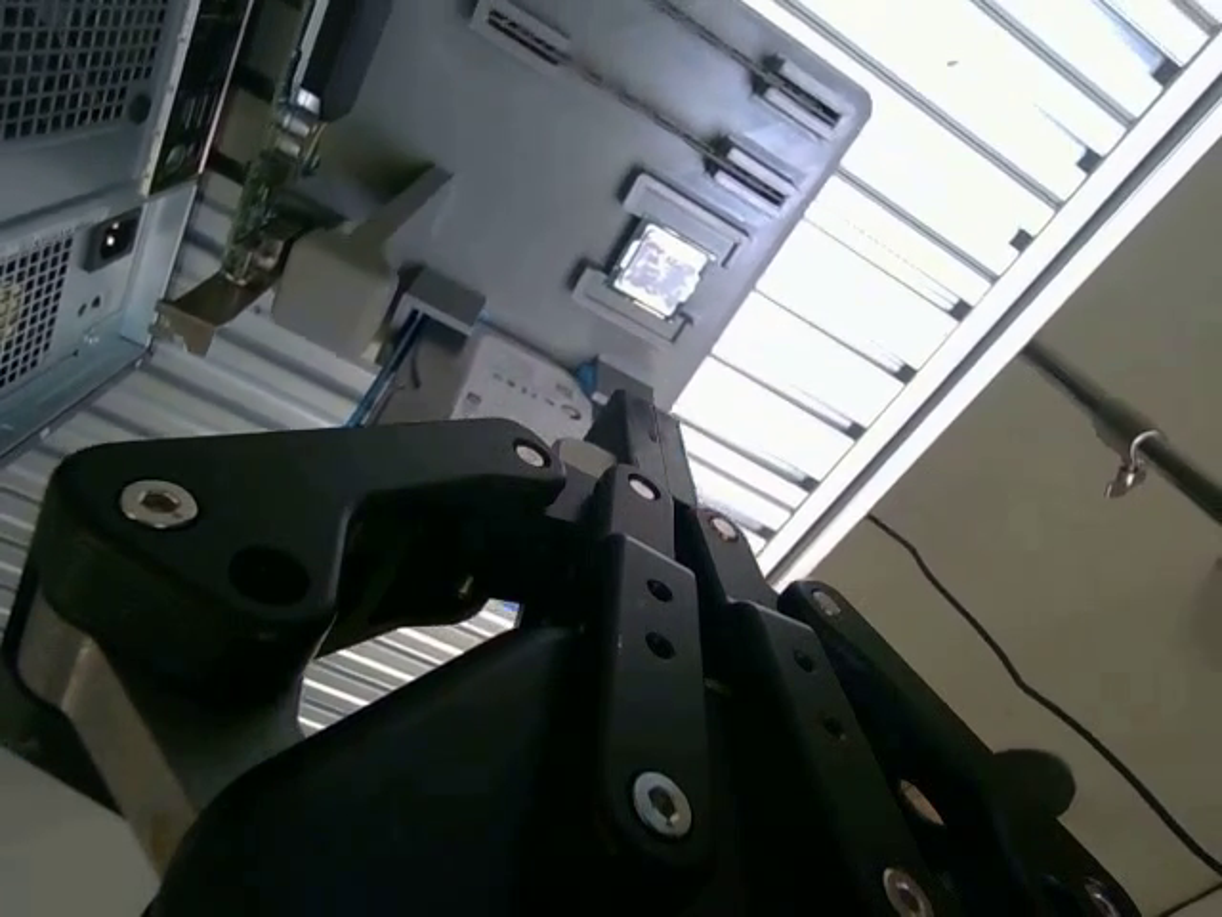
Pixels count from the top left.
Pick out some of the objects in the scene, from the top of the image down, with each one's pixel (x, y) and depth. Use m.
- gray plastic panel: [84, 85], 0.222 m
- metal computer case: [105, 128], 0.244 m
- gray plastic panel: [543, 159], 0.323 m
- black cable: [231, 169], 0.335 m
- black metal pole: [1116, 421], 0.512 m

